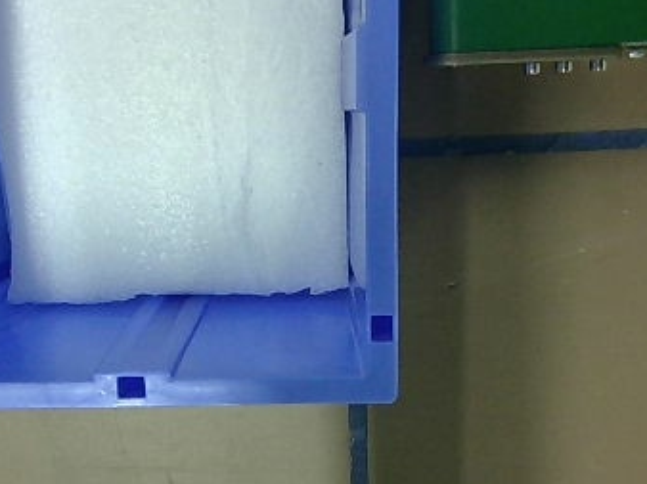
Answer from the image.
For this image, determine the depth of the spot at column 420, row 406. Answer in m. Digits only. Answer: 0.485
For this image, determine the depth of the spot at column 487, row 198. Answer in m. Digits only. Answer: 0.466
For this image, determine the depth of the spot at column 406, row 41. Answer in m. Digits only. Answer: 0.451
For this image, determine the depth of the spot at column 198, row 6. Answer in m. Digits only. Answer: 0.414
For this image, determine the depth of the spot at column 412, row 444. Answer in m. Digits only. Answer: 0.489
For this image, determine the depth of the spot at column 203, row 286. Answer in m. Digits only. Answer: 0.435
